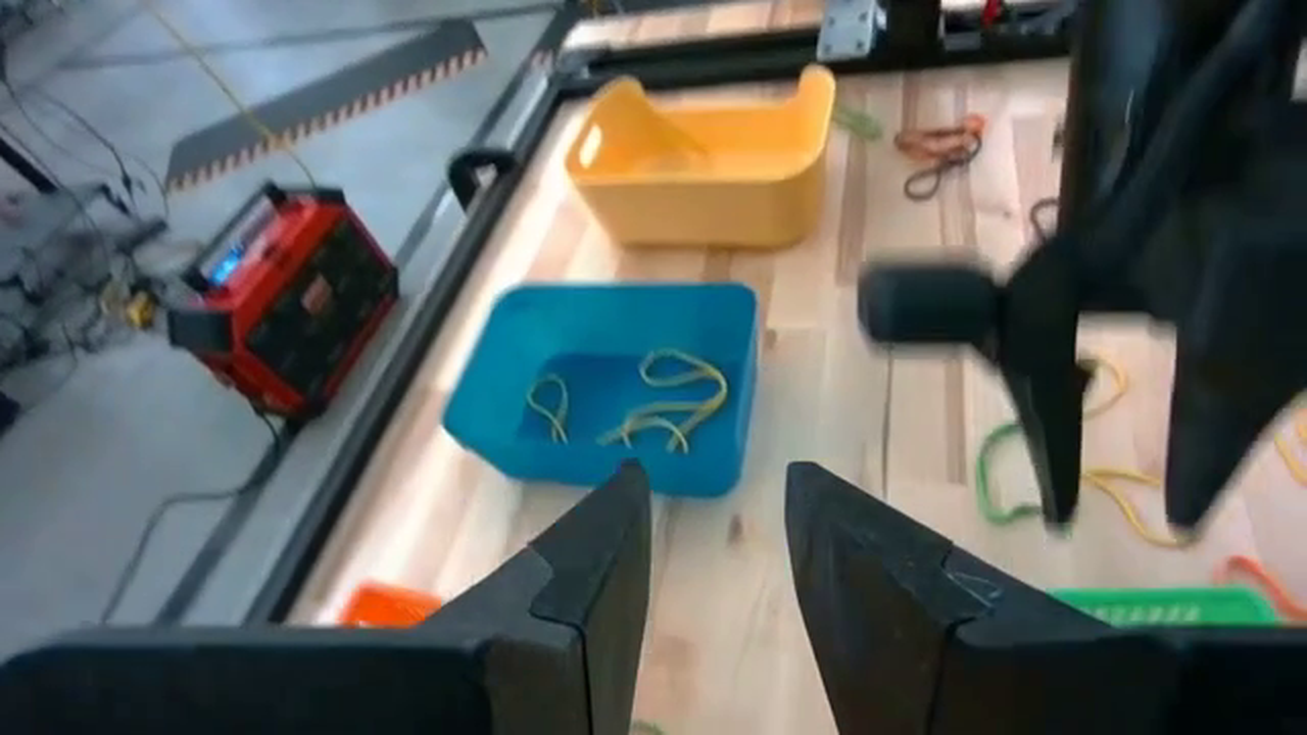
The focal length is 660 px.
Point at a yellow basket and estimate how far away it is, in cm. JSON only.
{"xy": [679, 190], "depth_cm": 48.8}
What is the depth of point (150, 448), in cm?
182.4
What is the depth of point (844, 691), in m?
0.081
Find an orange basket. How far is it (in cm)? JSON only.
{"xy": [389, 605], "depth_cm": 35.7}
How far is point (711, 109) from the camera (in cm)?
57.6
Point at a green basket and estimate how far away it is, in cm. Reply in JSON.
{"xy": [1181, 605], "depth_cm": 27.0}
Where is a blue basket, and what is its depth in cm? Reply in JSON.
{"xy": [578, 333], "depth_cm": 48.6}
